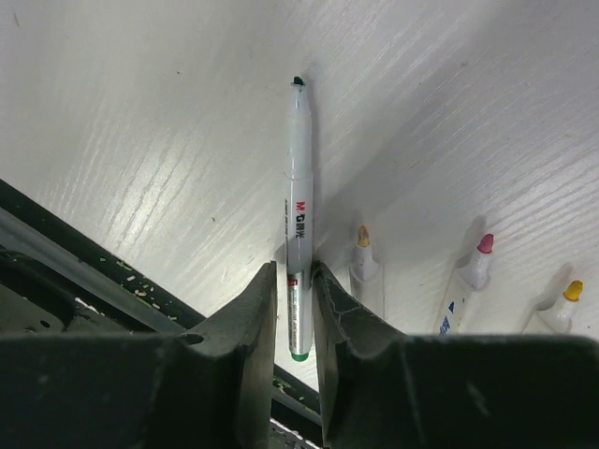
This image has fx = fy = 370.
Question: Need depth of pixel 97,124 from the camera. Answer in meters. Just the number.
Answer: 0.134

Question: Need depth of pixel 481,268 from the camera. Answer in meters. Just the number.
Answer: 0.125

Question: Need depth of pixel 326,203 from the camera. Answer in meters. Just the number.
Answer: 0.132

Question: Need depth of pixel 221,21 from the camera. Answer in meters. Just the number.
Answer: 0.104

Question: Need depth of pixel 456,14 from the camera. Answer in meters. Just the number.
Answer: 0.091

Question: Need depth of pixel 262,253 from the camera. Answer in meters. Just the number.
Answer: 0.153

